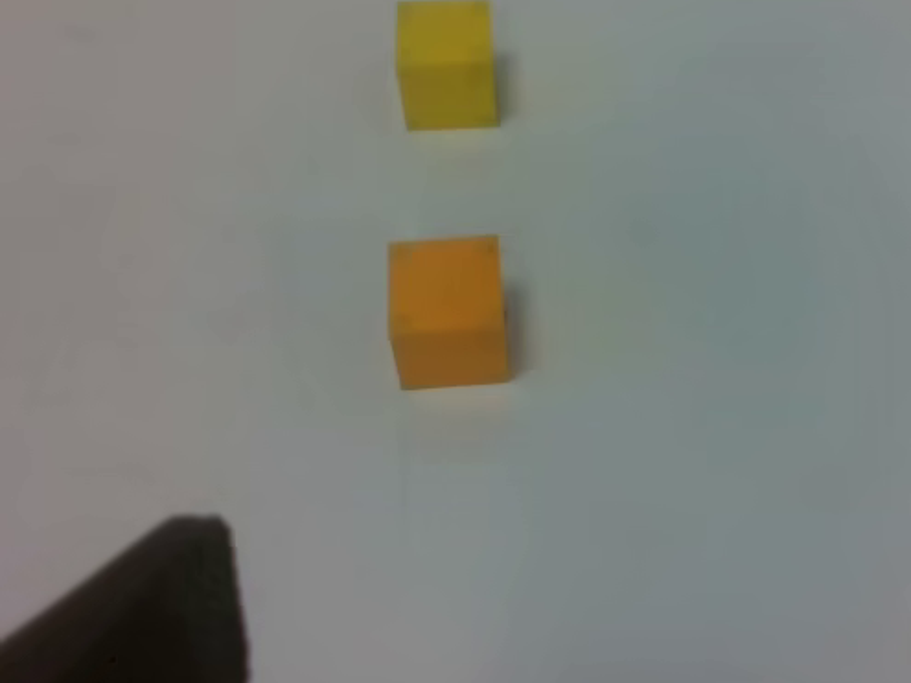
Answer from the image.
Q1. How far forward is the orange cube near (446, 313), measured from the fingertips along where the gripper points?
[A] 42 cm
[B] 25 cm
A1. B

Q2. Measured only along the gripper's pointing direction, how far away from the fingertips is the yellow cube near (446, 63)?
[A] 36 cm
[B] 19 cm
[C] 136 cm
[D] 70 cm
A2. A

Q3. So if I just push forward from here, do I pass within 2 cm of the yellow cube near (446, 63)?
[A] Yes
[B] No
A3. B

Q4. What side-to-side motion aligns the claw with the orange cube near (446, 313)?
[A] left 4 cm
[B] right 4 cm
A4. A

